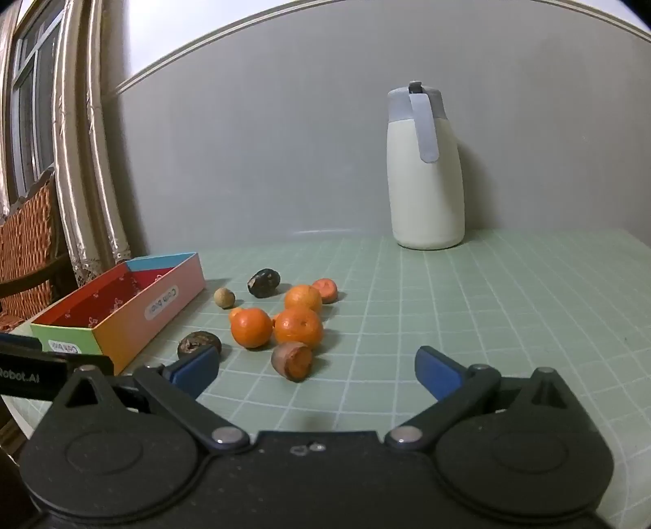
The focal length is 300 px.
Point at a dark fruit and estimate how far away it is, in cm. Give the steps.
Location: (263, 285)
Edges: (253, 295), (276, 271)
Size in pixels = sqrt((276 - 253)^2 + (295 - 271)^2) = 33 px
Physical size ≈ 4.3 cm
Distance from the camera = focal length * physical size / size in pixels = 300 * 4.3 / 33 = 39.1 cm
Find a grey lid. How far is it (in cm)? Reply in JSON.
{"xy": [401, 109], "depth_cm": 40.8}
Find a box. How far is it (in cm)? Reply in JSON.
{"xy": [116, 313], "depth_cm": 26.6}
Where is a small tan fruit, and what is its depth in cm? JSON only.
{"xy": [224, 298], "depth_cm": 37.1}
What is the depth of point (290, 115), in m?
0.57
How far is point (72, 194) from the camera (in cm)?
64.3
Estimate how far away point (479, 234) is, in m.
0.50
